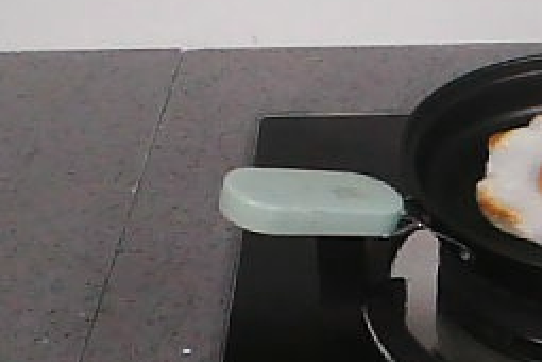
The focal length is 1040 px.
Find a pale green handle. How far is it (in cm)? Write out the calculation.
Pixel: (283, 203)
Edges: (219, 202), (402, 202)
Span in pixels = 402 - 219 = 183 px
Actual span ≈ 6.3 cm
Depth = focal length * actual span / span in pixels = 1040 * 6.3 / 183 = 35.8 cm
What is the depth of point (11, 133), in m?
0.607
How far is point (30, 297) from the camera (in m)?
0.478
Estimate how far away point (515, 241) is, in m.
0.385
